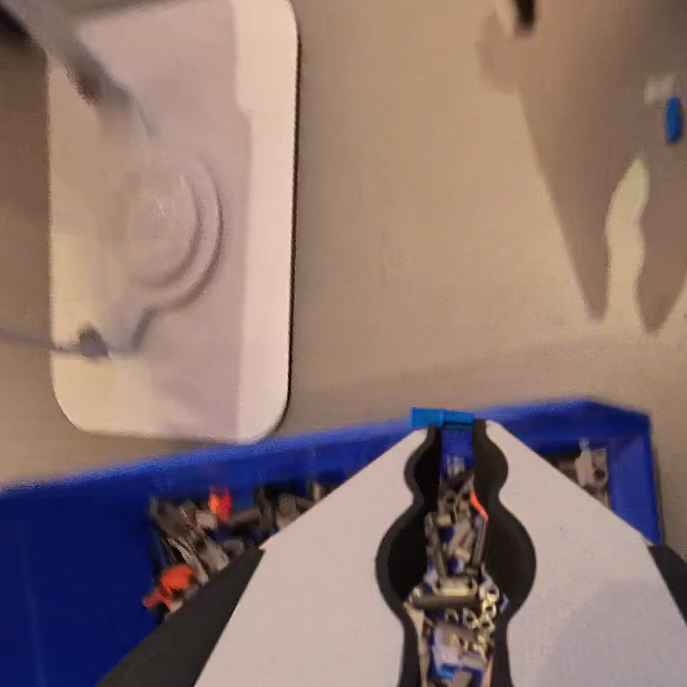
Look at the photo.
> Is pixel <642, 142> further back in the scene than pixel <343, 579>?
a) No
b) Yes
b
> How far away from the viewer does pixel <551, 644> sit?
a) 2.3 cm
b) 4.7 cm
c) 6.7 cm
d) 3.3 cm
c
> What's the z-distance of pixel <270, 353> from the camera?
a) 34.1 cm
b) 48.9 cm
a
